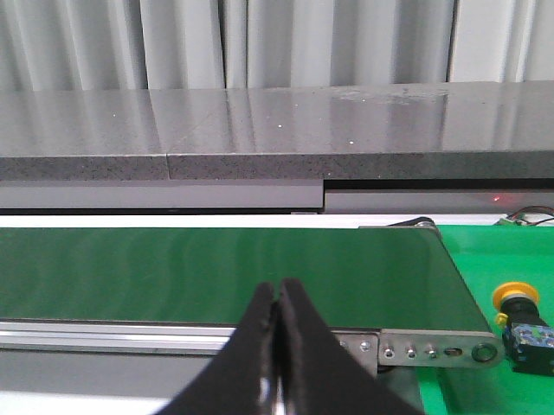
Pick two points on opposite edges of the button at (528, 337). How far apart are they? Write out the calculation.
Actual span ~ 8.3 cm
Endpoints: (513, 282), (538, 375)
Span in the image = sqrt((538 - 513)**2 + (375 - 282)**2) = 96 px
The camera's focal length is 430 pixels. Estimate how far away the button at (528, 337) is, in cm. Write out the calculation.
Depth = focal length * actual span / span in the image = 430 * 8.3 / 96 = 37.2 cm
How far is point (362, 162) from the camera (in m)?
0.579
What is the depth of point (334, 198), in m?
0.623
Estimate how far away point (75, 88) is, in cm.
124.0
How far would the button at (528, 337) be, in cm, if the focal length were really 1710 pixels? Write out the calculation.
Depth = focal length * actual span / span in the image = 1710 * 8.3 / 96 = 147.8 cm
